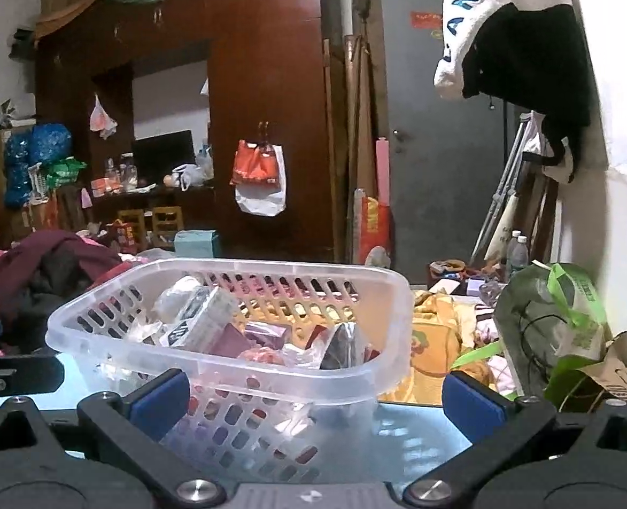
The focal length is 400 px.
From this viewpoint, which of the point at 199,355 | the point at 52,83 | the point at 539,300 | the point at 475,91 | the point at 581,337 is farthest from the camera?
the point at 52,83

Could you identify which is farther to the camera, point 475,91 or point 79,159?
point 79,159

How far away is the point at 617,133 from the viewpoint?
750mm

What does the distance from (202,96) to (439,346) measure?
110.61 inches

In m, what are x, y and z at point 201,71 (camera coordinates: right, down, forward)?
(-0.895, -1.483, 2.885)

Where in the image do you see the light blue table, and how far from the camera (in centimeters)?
[408,435], 33.6 centimeters

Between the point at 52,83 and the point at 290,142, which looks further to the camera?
the point at 52,83

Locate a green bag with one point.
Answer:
(557,328)

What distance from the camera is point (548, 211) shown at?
126.0 cm

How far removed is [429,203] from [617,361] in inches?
76.88

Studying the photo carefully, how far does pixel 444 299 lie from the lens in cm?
117.8

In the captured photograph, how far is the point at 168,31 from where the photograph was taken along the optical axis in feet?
7.734

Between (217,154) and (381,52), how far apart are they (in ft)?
4.190

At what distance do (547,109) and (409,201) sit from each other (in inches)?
65.29

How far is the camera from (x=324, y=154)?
7.650 feet

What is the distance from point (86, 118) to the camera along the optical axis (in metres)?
2.729

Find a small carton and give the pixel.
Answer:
(199,318)

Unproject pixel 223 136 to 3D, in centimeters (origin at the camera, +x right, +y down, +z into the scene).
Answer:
(-58.2, -76.8, 247.4)

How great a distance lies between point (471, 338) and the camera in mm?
932

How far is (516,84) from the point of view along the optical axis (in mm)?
920
